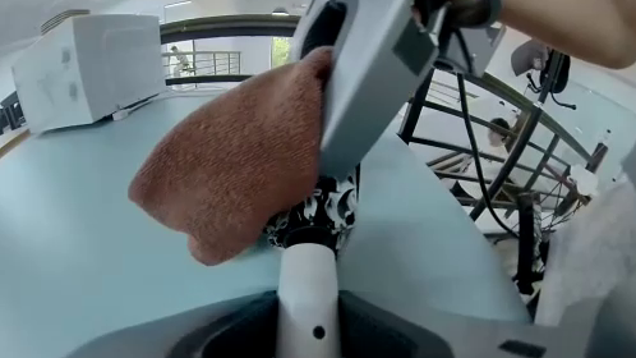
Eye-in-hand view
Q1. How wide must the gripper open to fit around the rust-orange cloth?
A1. 60 mm.

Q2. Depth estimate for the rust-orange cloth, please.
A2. 76 mm.

